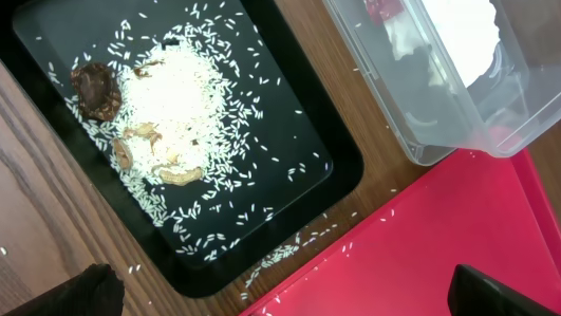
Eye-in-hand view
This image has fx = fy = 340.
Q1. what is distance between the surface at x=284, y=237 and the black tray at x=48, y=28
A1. A straight line from the surface at x=284, y=237 to the black tray at x=48, y=28 would be 24.9 cm long.

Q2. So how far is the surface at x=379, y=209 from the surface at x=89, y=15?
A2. The straight-line distance between the surface at x=379, y=209 and the surface at x=89, y=15 is 31.0 cm.

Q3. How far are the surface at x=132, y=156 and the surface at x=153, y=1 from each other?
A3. The surface at x=132, y=156 and the surface at x=153, y=1 sit about 12.9 cm from each other.

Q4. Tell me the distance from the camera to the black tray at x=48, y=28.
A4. The depth at the black tray at x=48, y=28 is 26.3 cm.

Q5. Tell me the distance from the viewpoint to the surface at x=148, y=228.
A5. Along the camera's viewing axis, the surface at x=148, y=228 is 28.5 cm out.

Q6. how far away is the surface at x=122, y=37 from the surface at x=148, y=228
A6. Measured in 3D, the distance from the surface at x=148, y=228 to the surface at x=122, y=37 is 15.7 cm.

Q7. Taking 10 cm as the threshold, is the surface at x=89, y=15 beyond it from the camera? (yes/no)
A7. Yes.

